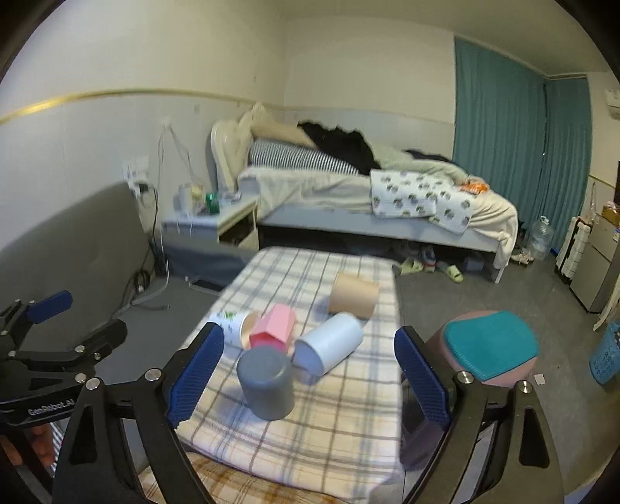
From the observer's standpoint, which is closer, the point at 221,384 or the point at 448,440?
the point at 448,440

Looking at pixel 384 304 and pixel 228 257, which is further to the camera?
pixel 228 257

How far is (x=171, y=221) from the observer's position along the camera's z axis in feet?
3.59

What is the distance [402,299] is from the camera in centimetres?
131.0

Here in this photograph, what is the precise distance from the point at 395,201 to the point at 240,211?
89.5 centimetres

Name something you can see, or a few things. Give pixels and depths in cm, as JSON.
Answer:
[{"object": "plaid-covered table", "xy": [349, 419], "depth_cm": 28.7}, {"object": "white cup", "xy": [329, 345], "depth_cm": 34.2}, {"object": "grey cup", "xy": [266, 383], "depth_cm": 24.7}, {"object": "tan cup", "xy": [353, 297], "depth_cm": 44.2}, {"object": "bed", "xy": [368, 202], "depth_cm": 139.5}, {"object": "pink cup", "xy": [271, 328], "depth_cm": 37.0}]

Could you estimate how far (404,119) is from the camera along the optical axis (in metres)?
2.26

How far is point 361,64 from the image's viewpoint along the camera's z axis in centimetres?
204.0

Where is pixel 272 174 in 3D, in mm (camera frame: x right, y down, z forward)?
(-246, -569, 1499)

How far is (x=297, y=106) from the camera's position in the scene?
2.45m

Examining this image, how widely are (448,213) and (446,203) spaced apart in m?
0.07

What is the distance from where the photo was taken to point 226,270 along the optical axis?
87.0 centimetres

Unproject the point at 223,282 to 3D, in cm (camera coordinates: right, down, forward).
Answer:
(-34.3, 8.5, 89.6)

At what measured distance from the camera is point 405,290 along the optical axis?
4.524 feet

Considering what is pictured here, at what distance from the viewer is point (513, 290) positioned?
1.33 metres

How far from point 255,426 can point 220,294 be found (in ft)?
2.09

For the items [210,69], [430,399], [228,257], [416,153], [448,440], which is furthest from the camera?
[416,153]

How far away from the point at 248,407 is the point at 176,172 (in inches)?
51.41
